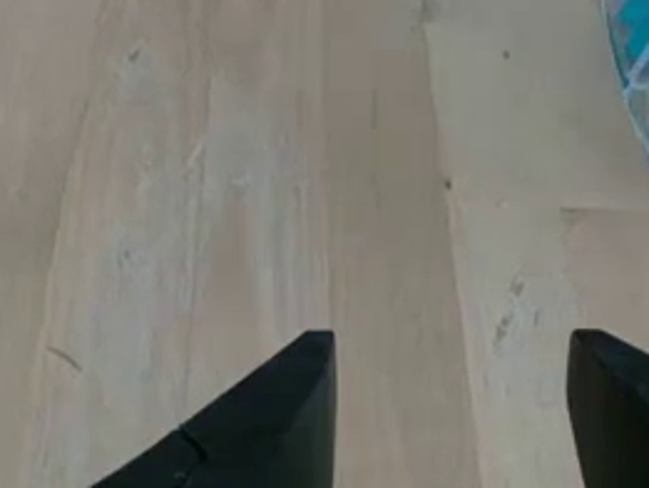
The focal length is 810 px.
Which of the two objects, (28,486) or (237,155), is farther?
(237,155)

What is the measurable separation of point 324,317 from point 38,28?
0.541 ft

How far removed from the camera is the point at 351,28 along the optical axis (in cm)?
35.2

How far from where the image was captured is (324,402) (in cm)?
8.9

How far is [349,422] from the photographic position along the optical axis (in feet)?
0.84

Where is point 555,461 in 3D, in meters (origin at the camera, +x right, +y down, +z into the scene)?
(0.076, 0.071, 0.260)

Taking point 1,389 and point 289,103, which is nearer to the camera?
point 1,389

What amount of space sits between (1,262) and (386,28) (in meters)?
0.19

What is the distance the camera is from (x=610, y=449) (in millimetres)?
89

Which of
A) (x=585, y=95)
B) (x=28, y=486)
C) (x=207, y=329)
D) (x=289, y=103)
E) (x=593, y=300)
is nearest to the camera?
(x=28, y=486)

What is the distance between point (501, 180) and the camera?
0.32 meters

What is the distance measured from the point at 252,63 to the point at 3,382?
15.8 cm

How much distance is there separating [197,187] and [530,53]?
0.560ft

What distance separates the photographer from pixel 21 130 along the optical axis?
0.29m

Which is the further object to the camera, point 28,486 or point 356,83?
point 356,83

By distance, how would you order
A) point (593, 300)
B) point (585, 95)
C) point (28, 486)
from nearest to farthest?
point (28, 486)
point (593, 300)
point (585, 95)

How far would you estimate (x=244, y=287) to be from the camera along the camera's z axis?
0.904 ft

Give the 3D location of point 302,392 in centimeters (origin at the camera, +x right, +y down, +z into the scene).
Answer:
(-0.2, 1.5, 8.4)

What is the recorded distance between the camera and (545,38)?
0.37 meters

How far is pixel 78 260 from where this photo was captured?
0.27 meters

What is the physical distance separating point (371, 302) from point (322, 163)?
0.202ft

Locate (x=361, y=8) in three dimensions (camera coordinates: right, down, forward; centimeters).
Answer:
(1.7, -10.6, 36.0)

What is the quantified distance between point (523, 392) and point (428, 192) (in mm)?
85
